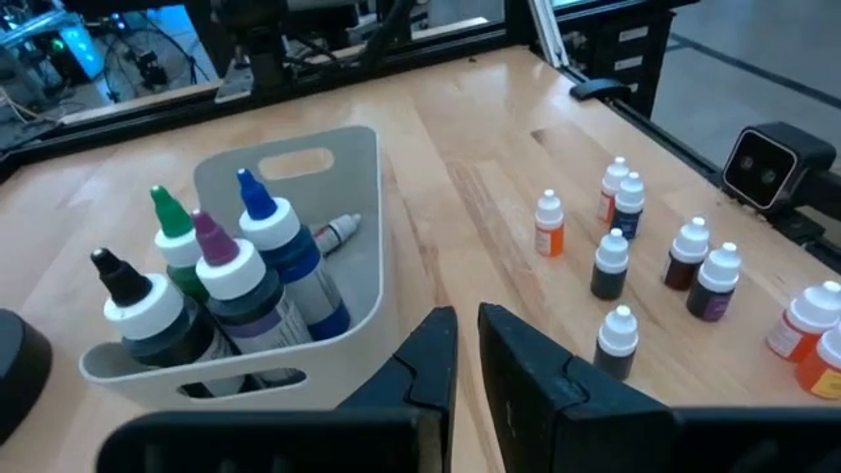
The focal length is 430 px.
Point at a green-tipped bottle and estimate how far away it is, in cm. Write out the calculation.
Pixel: (176, 242)
Edge pixels: (158, 185), (194, 299)
Size in the image = √((194 − 158)² + (299 − 185)²) = 120 px
Physical size ≈ 5.7 cm
Depth = focal length × physical size / size in the image = 430 × 5.7 / 120 = 20.4 cm
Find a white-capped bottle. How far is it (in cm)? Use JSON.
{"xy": [714, 287], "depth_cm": 22.4}
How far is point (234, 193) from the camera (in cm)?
31.9
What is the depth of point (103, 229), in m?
0.415
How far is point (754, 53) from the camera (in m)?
2.328
